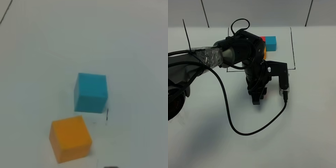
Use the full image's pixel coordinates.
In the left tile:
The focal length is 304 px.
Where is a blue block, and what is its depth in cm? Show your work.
Pixel: (91, 91)
Endpoints: (89, 112), (92, 73)
Apparent size = √((92 − 89)² + (112 − 73)²) = 39 px
Physical size ≈ 5.6 cm
Depth = focal length × physical size / apparent size = 304 × 5.6 / 39 = 43.7 cm
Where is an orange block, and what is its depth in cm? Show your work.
Pixel: (70, 138)
Endpoints: (65, 119), (75, 159)
Apparent size = √((75 − 65)² + (159 − 119)²) = 41 px
Physical size ≈ 5.3 cm
Depth = focal length × physical size / apparent size = 304 × 5.3 / 41 = 39.3 cm
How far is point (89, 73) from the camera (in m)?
0.495
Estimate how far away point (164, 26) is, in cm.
60.3
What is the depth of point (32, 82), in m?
0.466
